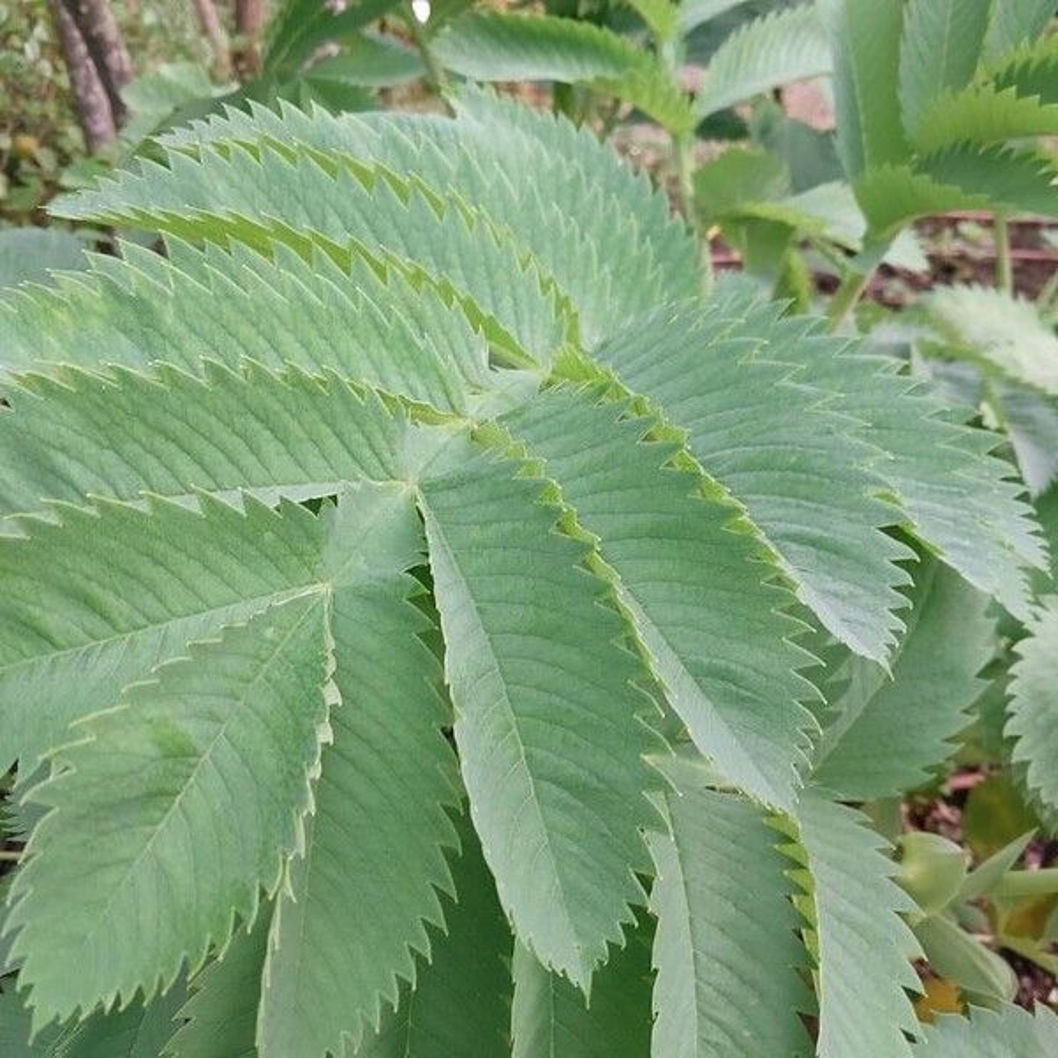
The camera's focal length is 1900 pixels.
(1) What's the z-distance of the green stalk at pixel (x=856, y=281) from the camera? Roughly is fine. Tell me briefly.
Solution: Close to 63 cm.
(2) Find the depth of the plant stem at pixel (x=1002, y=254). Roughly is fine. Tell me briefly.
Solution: Estimated at 82 cm.
